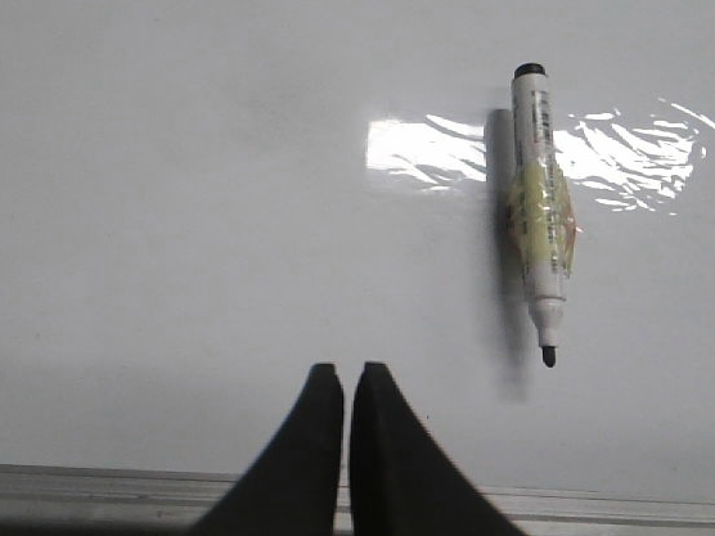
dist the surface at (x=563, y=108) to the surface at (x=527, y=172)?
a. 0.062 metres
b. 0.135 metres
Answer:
a
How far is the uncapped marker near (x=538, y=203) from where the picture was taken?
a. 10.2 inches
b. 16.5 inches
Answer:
a
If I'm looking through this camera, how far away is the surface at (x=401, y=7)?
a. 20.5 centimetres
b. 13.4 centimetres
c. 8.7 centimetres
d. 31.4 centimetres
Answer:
d
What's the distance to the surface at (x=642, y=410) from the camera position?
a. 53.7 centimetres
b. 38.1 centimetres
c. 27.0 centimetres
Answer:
c
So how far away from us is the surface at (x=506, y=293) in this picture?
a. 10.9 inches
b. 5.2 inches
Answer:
a
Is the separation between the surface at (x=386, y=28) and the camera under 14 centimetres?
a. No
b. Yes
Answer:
a
